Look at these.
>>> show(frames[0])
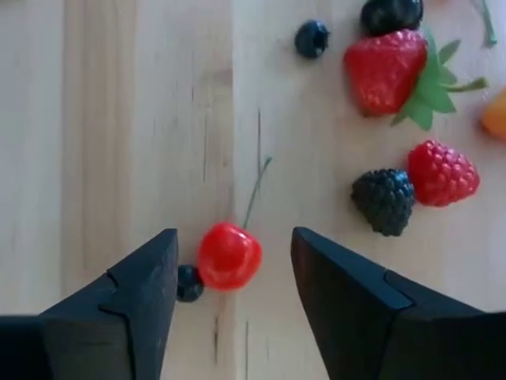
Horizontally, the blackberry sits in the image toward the right.
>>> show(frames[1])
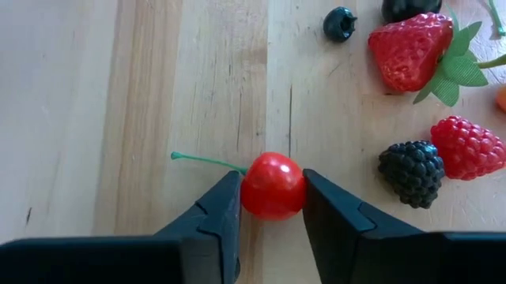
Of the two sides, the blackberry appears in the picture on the right.
